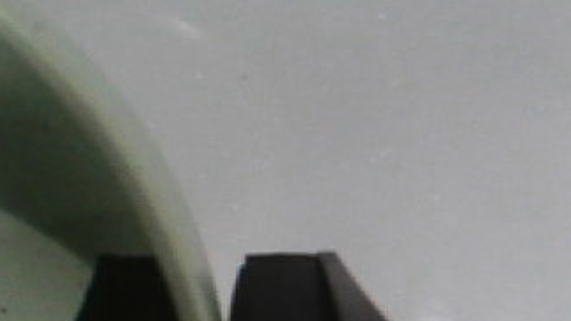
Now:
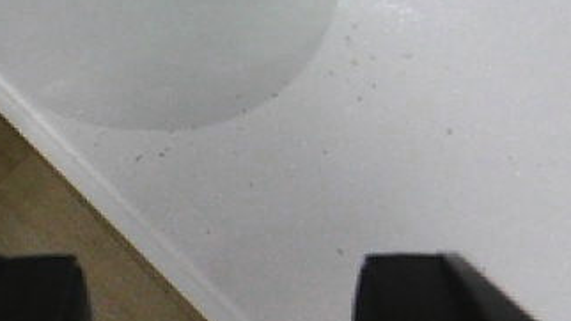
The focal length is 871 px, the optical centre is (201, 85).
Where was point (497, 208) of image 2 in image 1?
out of view
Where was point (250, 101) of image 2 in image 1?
out of view
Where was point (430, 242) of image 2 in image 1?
out of view
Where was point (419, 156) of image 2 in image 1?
out of view
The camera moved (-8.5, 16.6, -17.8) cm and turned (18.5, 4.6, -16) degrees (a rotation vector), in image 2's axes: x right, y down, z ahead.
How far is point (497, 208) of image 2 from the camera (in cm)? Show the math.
In image 1: out of view, so can't triangulate
Depth ≈ 32.2 cm
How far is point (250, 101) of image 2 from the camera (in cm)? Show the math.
In image 1: out of view, so can't triangulate
Depth ≈ 33.6 cm
